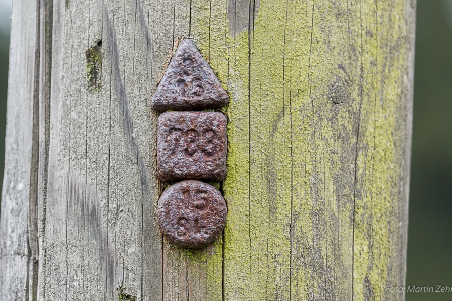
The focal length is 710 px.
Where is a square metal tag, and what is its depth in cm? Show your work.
Position in the image: (191, 146)
Edges: (157, 161), (226, 131)
Size in the image = sqrt((226 - 157)^2 + (161 - 131)^2) = 75 px
Real size: about 3.9 cm
Distance from the camera = focal length * real size / size in the image = 710 * 3.9 / 75 = 36.9 cm
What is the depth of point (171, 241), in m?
0.369
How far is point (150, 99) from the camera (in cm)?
37.8
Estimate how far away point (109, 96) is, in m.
0.384
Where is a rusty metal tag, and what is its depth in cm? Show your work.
Position in the image: (189, 83)
Edges: (176, 109), (200, 53)
Size in the image = sqrt((200 - 176)^2 + (109 - 53)^2) = 61 px
Real size: about 3.2 cm
Distance from the camera = focal length * real size / size in the image = 710 * 3.2 / 61 = 37.2 cm
